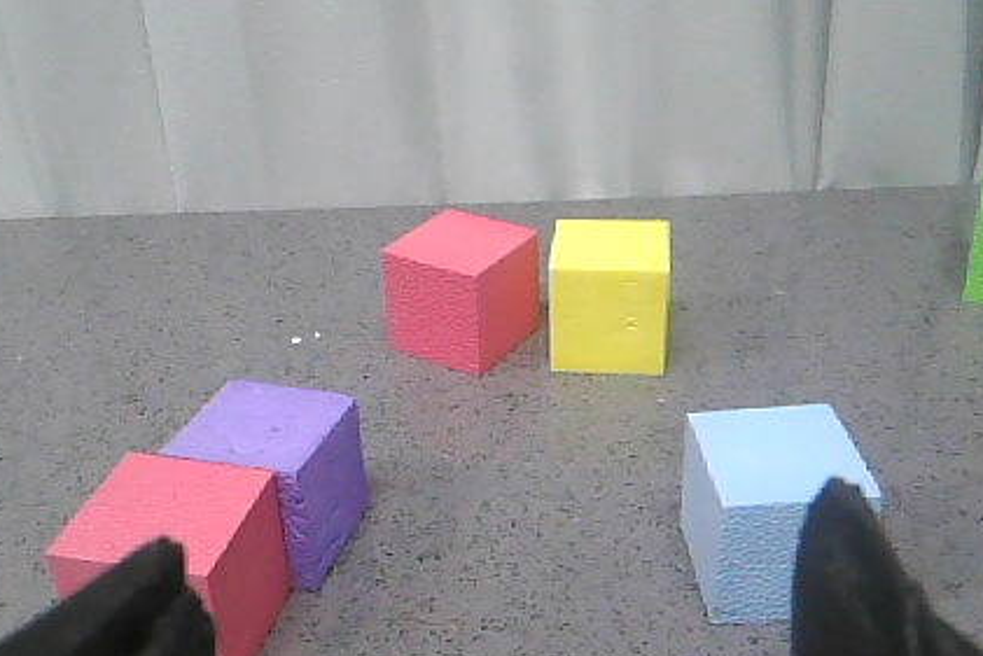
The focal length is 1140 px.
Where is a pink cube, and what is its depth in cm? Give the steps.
Position in the image: (215, 507)
Opposite edges: (96, 489), (280, 608)
Span in pixels = √((280 − 96)² + (608 − 489)²) = 219 px
True span ≈ 8.3 cm
Depth = focal length × true span ÷ span in pixels = 1140 × 8.3 ÷ 219 = 43.2 cm
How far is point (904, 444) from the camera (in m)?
0.542
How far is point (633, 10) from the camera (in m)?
0.737
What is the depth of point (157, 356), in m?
0.631
